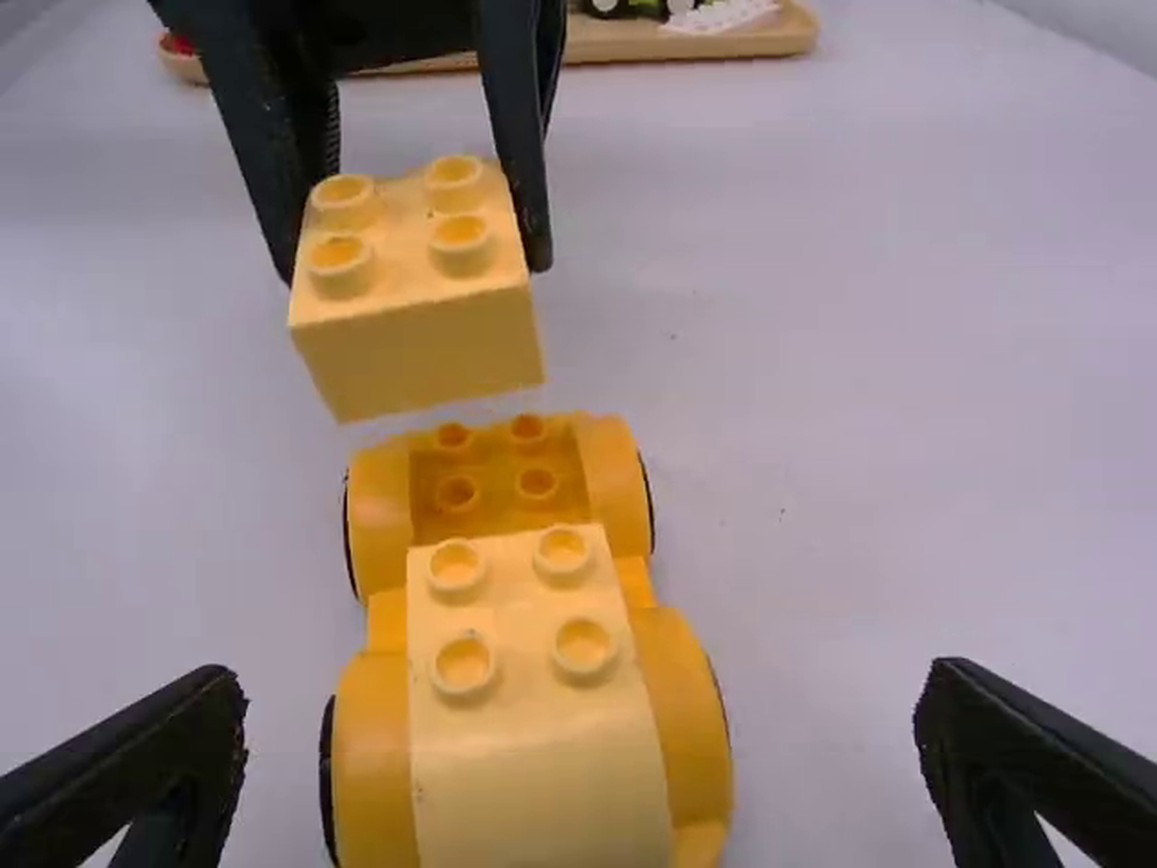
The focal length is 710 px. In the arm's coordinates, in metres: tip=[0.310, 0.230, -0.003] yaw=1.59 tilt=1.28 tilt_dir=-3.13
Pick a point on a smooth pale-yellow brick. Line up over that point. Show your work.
Smooth pale-yellow brick: at (436, 344)
Going straight down, the gripper lands at: (585, 702)
Offset right in the image ≈ -0.021 m
Offset up in the image ≈ 0.033 m
Image right, in the arm's axes = (cos(yaw), sin(yaw)) = (cos(1.59), sin(1.59)) = (-0.019, 1.000)
Image up, in the arm's axes = (-sin(yaw), cos(yaw)) = (-1.000, -0.019)
Move = offset right × image right + offset up × image up = -0.021 × (-0.019, 1.000) + 0.033 × (-1.000, -0.019) = (-0.033, -0.022) m
Goal = tip + move = (0.310, 0.230) + (-0.033, -0.022) = (0.277, 0.208) m
Length of the move = √((-0.033)² + (-0.022)²) = 0.040 m
Lined up before the move (within 0.02 m)? 0.040 ≥ 0.02, so no
